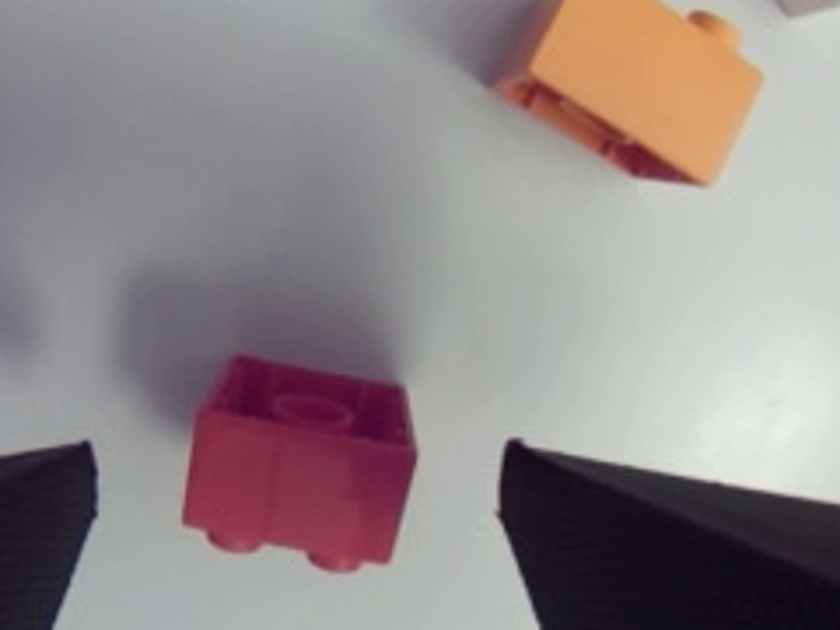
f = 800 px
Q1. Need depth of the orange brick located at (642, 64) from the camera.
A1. I'd say 0.099m.

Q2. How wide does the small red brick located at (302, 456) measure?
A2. About 0.031m, judging by the image.

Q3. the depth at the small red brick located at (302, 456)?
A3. I'd say 0.108m.

